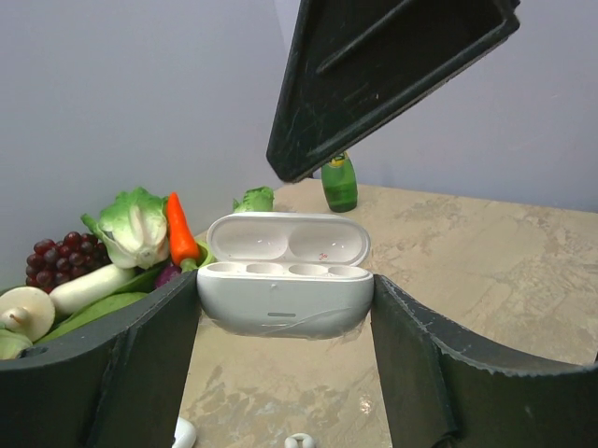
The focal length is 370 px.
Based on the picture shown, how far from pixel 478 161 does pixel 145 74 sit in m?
0.65

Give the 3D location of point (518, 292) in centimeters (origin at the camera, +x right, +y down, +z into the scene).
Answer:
(26.5, 8.2, 45.0)

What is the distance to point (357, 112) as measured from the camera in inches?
4.50

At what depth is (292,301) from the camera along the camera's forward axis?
0.13 m

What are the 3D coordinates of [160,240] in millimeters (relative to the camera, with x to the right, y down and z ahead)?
(-220, 20, 553)

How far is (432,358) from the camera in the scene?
0.08 metres

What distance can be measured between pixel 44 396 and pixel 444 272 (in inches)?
20.33

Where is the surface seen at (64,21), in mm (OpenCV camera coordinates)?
(-380, -327, 571)

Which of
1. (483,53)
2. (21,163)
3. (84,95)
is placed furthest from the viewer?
(84,95)

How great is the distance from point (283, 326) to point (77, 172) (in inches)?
25.04

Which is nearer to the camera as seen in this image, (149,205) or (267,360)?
(267,360)

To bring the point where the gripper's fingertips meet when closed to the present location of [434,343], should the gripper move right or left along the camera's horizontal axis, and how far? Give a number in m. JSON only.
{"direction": "right", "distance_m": 0.038}

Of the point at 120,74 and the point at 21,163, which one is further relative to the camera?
the point at 120,74

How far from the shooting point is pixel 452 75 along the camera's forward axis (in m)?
0.11

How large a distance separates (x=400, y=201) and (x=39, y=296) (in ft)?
2.08

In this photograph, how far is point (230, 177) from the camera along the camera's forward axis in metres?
0.84

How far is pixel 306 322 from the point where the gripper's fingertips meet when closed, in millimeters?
23

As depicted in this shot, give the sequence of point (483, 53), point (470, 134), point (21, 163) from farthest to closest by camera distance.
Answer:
point (470, 134) > point (21, 163) > point (483, 53)

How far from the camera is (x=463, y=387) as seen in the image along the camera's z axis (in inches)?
2.55

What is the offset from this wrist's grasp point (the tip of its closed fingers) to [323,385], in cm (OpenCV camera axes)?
(2.8, 14.6, 24.2)

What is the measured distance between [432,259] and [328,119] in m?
0.47

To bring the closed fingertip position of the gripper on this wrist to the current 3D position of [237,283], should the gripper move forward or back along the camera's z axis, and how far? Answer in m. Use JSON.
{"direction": "back", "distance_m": 0.019}

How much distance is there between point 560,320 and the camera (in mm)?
399

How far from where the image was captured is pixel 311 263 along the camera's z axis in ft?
0.46

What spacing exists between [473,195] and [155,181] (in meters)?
0.64

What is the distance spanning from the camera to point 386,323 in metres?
0.12

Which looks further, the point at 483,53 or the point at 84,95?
the point at 84,95
